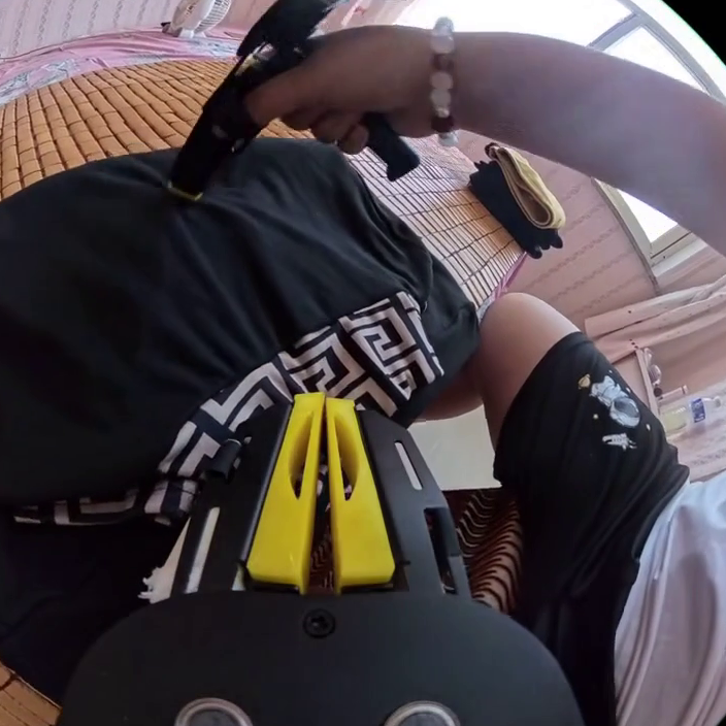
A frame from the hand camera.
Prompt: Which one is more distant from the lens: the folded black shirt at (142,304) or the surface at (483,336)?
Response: The surface at (483,336)

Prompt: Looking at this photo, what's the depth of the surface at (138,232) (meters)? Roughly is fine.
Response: About 0.15m

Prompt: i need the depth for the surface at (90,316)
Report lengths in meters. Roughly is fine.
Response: About 0.12m

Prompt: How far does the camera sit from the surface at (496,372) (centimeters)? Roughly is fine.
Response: About 35cm

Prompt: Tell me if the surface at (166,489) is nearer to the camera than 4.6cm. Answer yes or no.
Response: No

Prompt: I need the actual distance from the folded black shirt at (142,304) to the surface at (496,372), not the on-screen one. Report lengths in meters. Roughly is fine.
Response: About 0.37m

